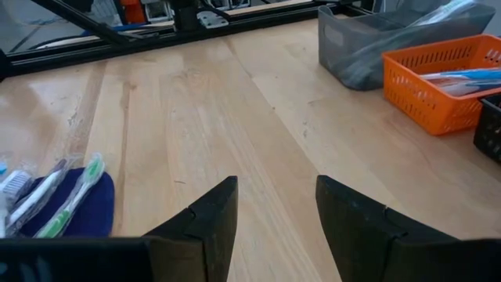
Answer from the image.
Question: Which way in the onboard image, up or down, gets the tool pointing at the grey bin located at (368, 43)?
Answer: up

Question: How far away does the orange basket located at (438, 78) sit from the point where this was shot (centimeters)?
Answer: approx. 28.0 centimeters

Question: what's the in-plane offset to the orange basket located at (438, 78) from the tool tip's line
Report lengths in centimeters.
Answer: 19.8 centimeters right, then 2.4 centimeters up

Question: What is the projected distance from the fingertips to the grey bin located at (368, 43) along the approach direction (centimeters)?
Answer: approx. 23.5 centimeters

Question: How far do I need to slide sideways to line up with the grey bin located at (368, 43) (centimeters)?
Answer: 13.2 centimeters right

